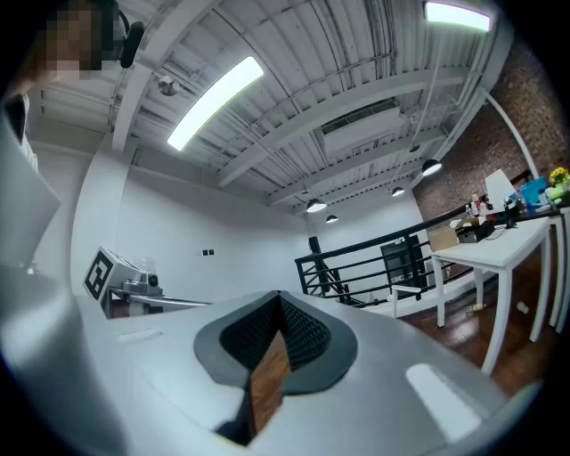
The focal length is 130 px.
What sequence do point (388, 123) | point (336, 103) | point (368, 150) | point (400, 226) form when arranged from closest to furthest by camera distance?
point (336, 103)
point (388, 123)
point (368, 150)
point (400, 226)

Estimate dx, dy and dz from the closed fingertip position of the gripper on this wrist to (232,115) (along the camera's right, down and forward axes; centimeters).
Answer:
(-68.9, -159.8, 142.1)

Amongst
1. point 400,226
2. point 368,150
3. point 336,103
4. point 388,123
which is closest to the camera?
point 336,103

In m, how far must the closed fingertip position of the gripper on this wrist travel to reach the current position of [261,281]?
3.263

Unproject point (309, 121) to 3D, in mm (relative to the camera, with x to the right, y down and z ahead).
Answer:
(401, -1483, 1637)

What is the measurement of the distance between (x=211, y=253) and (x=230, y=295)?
855 mm

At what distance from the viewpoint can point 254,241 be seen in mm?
3262

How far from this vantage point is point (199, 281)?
6.195 ft

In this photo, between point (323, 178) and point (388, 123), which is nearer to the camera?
point (388, 123)

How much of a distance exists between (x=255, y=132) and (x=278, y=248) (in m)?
3.139

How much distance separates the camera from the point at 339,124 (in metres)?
1.835

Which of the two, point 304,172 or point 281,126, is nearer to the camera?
point 281,126

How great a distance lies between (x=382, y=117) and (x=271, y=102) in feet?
5.909

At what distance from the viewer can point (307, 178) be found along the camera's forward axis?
3686 millimetres

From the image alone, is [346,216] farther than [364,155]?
Yes

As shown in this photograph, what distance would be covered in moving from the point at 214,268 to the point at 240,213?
55.81 inches

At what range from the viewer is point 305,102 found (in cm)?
159.0

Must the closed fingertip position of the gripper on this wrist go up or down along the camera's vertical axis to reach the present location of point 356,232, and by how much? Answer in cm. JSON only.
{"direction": "down", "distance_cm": 33.9}

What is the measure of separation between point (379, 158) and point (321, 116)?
227.7cm

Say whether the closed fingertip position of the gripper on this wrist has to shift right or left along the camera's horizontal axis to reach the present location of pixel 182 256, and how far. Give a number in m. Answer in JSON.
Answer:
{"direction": "left", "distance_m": 1.518}

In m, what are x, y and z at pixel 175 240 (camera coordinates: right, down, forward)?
(-1.613, 0.230, 1.751)

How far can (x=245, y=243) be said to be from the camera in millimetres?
2996

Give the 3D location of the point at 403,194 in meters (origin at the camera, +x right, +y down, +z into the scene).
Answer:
(6.002, -1.493, 5.202)

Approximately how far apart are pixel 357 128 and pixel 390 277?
22.731 feet

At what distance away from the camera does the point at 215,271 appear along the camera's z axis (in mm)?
2179

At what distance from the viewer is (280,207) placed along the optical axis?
4.906 m

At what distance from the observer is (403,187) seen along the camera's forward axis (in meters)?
5.220
